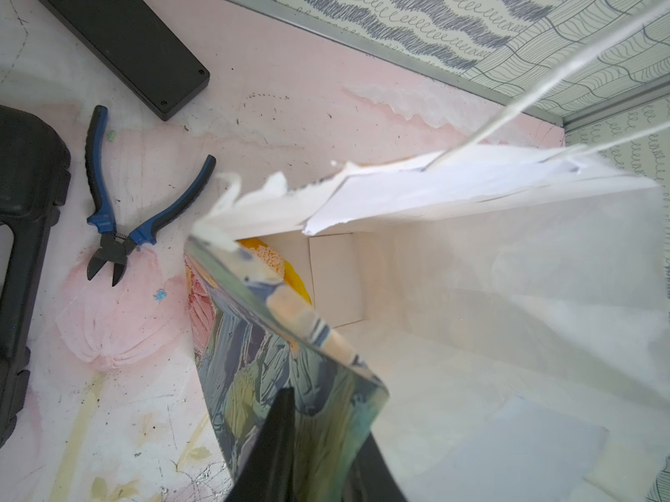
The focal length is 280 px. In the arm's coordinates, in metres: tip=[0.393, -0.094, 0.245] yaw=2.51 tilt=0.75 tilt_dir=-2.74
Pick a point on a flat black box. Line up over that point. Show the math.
Flat black box: at (135, 44)
Going straight down, the gripper lands at: (221, 329)
Error right in the picture ≈ -0.096 m
Error up in the picture ≈ 0.255 m
Picture right, in the arm's axes = (cos(yaw), sin(yaw)) = (cos(2.51), sin(2.51)) = (-0.807, 0.590)
Picture up, in the arm's axes = (-sin(yaw), cos(yaw)) = (-0.590, -0.807)
Move = error right × picture right + error up × picture up = -0.096 × (-0.807, 0.590) + 0.255 × (-0.590, -0.807) = (-0.073, -0.262) m
New position = tip + move = (0.393, -0.094) + (-0.073, -0.262) = (0.320, -0.356) m
Length of the move = √((-0.073)² + (-0.262)²) = 0.272 m
Lined up before moving (within 0.02 m)? 0.272 ≥ 0.02, so no
